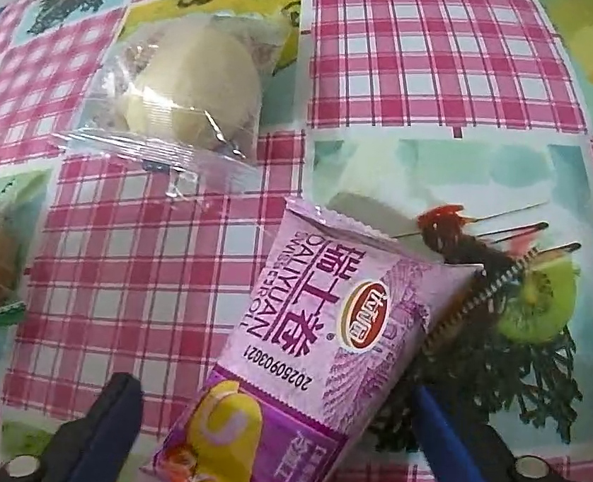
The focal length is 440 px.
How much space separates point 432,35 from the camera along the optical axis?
18.7 centimetres

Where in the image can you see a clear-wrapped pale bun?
(187, 94)

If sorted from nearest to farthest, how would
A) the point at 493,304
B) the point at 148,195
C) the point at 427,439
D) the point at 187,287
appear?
the point at 427,439 < the point at 493,304 < the point at 187,287 < the point at 148,195

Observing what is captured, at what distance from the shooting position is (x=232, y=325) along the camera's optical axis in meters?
0.148

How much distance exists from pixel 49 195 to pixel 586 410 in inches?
9.65

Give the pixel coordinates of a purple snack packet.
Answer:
(306, 386)

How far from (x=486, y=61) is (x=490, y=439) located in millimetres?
165

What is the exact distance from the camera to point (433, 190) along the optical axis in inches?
6.16

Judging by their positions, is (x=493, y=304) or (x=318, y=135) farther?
(x=318, y=135)

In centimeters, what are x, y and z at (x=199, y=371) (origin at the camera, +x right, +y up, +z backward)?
(-3.3, -4.5, -14.2)

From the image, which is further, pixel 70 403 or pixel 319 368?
pixel 70 403

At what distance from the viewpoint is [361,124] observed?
17.3 centimetres

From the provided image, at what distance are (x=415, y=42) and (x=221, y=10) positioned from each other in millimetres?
110

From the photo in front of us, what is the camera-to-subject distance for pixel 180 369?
14.4cm

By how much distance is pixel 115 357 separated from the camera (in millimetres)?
149

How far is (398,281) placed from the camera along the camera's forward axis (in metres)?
0.110

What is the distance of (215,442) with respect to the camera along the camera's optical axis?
9.7cm

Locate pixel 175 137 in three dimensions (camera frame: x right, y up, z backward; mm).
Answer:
(-42, 36, -144)

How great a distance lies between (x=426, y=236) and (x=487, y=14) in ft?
0.439
